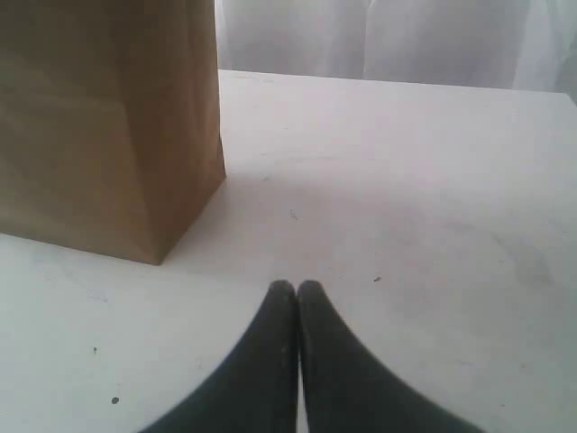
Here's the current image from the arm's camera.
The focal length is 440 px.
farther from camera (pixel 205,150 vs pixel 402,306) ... Pixel 205,150.
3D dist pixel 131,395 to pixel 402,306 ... 19 cm.
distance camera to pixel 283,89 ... 68 cm.
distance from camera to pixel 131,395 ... 27 cm.
